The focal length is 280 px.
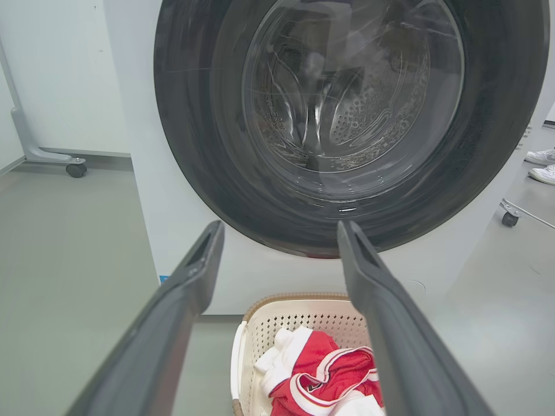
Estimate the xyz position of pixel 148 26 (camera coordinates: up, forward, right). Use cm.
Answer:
(20.3, 31.6, -14.4)

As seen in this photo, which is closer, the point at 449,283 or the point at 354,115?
the point at 354,115

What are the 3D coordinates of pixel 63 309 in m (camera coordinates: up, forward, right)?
(-0.225, 0.598, -0.473)

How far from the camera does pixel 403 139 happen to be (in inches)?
17.51

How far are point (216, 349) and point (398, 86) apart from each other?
1.890 feet

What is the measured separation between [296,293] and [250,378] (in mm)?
161

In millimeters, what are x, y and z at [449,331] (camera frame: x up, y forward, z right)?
(-300, 655, 419)

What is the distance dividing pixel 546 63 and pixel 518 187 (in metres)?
1.457

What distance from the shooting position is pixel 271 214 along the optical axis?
1.428 ft

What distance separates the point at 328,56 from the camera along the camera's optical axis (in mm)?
380

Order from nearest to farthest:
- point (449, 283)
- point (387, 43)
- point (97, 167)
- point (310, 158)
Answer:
1. point (387, 43)
2. point (310, 158)
3. point (449, 283)
4. point (97, 167)

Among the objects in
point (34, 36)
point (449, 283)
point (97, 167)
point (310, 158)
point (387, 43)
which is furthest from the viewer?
point (97, 167)

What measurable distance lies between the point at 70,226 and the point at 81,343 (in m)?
0.439

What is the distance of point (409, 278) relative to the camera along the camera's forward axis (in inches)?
21.77

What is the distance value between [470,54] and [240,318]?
618 mm

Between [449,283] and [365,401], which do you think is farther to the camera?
[449,283]

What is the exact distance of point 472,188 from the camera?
42.3 cm

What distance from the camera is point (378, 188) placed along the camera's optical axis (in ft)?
1.483

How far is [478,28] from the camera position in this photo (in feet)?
1.081

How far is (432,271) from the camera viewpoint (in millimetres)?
547

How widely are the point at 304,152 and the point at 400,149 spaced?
15.4cm

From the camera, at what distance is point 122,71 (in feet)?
1.123

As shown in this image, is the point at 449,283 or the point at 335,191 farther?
the point at 449,283
